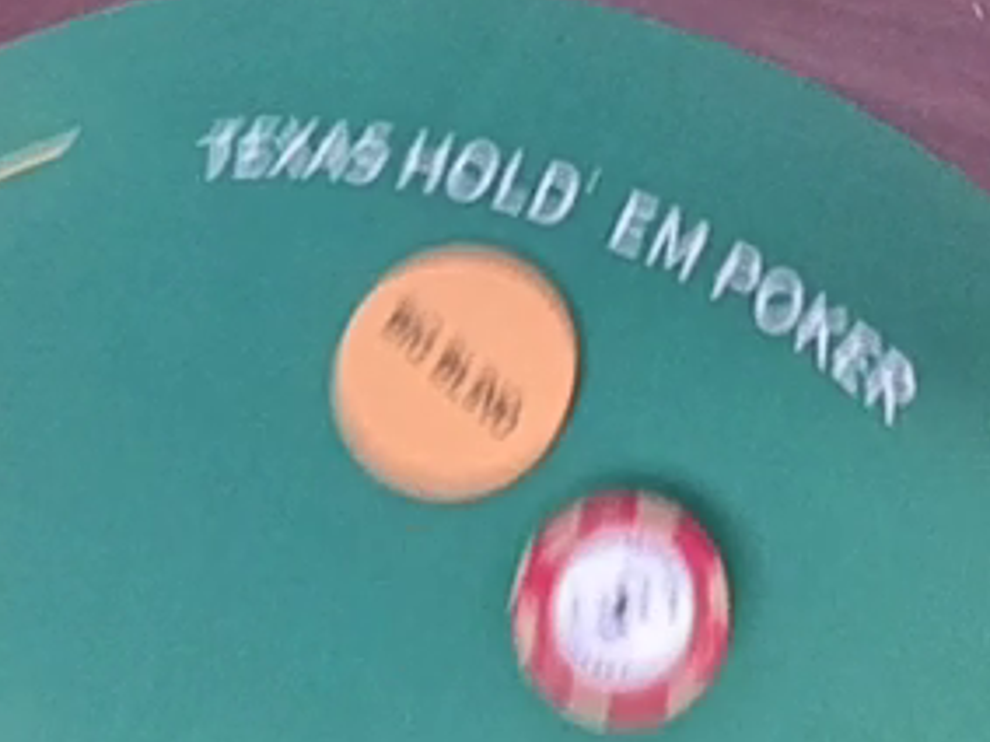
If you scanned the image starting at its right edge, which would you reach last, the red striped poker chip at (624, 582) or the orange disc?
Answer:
the orange disc
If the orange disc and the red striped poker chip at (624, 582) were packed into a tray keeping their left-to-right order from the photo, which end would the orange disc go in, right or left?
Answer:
left
